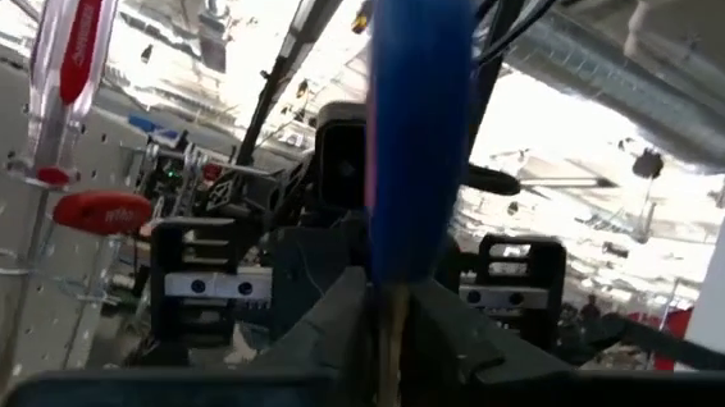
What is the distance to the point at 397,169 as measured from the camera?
6.7 cm

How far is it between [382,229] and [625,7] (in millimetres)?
3368

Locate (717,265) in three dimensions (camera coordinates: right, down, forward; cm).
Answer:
(248.1, 43.6, 294.6)

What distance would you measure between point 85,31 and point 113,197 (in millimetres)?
99

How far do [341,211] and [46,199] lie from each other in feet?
0.481

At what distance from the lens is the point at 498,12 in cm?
77.3

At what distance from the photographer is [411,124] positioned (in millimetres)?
63

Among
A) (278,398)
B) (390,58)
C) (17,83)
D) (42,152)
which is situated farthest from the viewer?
(17,83)

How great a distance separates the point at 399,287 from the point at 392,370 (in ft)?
0.073

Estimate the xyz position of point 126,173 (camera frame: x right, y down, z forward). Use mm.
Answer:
(-176, -22, 302)

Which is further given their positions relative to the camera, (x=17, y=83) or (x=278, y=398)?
(x=17, y=83)

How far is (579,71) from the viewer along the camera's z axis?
2.986 m

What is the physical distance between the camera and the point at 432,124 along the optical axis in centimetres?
6.3

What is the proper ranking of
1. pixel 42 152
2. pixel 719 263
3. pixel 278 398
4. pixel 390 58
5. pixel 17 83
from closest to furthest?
pixel 278 398 → pixel 390 58 → pixel 42 152 → pixel 17 83 → pixel 719 263

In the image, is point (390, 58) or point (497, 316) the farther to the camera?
point (497, 316)

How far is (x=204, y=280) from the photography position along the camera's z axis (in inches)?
6.85

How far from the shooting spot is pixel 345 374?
0.196ft

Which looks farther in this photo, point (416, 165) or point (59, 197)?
point (59, 197)

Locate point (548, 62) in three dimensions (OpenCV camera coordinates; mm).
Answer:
(1298, -986, 2953)

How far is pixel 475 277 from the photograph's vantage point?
197mm

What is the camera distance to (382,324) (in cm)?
9.2

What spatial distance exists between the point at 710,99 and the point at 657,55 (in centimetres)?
59.9

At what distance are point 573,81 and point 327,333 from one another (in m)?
3.472
